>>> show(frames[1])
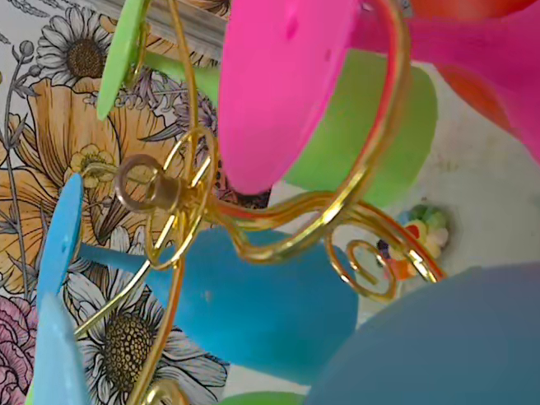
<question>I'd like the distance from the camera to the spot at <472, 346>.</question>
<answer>approx. 13.5cm</answer>
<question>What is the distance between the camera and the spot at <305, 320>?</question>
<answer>approx. 31.8cm</answer>
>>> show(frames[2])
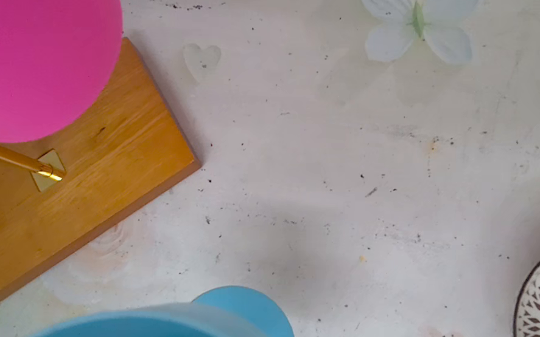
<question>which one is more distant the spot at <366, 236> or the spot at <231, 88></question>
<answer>the spot at <231, 88></answer>
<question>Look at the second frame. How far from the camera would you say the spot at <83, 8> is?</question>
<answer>approx. 15.7cm</answer>
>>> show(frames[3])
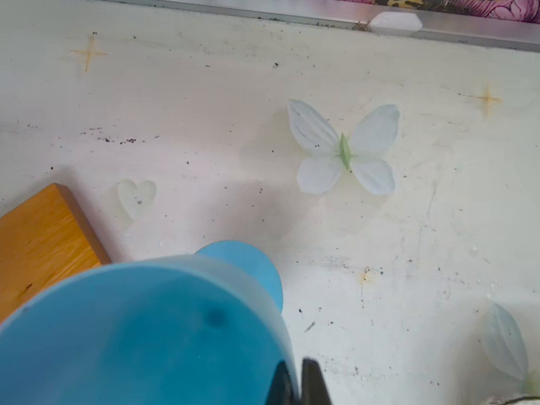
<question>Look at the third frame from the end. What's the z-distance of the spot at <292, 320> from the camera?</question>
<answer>approx. 31.5cm</answer>
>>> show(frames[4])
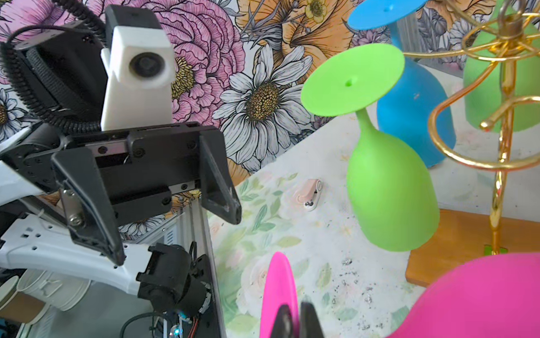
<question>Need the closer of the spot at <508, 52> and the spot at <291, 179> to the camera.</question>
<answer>the spot at <508, 52></answer>
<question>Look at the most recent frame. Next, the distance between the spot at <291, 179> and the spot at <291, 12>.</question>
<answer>approx. 37.6cm</answer>
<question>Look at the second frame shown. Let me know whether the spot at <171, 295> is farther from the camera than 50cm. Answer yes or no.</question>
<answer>no</answer>
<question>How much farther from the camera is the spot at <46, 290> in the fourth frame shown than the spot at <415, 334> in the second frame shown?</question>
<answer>46.3cm</answer>
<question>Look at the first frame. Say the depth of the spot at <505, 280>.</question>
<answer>approx. 15.2cm</answer>
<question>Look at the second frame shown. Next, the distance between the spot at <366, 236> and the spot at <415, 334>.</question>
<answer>approx. 7.9cm</answer>
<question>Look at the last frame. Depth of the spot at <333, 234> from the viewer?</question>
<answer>approx. 52.7cm</answer>
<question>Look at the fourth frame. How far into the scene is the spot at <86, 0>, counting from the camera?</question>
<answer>approx. 55.5cm</answer>
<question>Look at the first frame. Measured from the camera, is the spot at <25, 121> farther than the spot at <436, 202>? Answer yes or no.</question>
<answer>yes</answer>
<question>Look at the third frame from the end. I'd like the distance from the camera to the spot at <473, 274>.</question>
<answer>approx. 28.9cm</answer>
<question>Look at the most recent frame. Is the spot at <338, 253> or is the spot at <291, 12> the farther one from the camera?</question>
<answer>the spot at <291, 12></answer>
